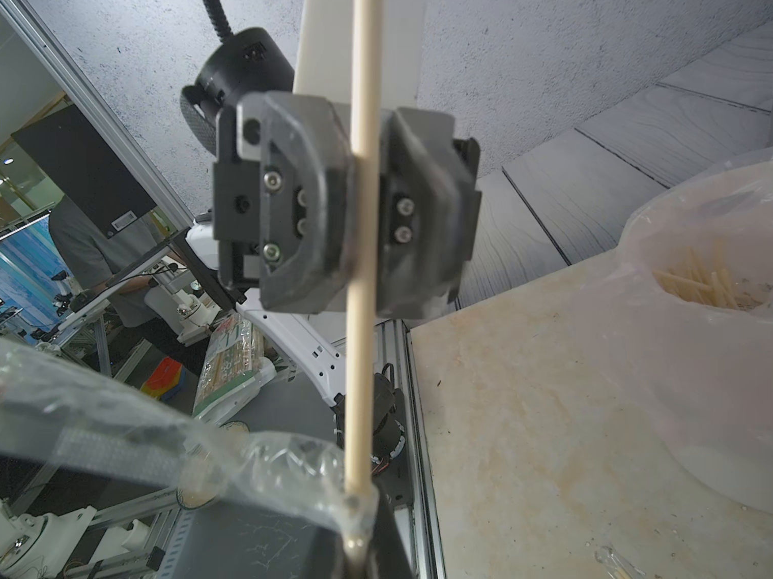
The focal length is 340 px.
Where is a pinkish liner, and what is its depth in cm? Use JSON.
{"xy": [749, 339], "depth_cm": 21.2}
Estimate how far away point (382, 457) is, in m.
0.522
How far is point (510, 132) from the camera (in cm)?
57.5
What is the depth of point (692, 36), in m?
0.497
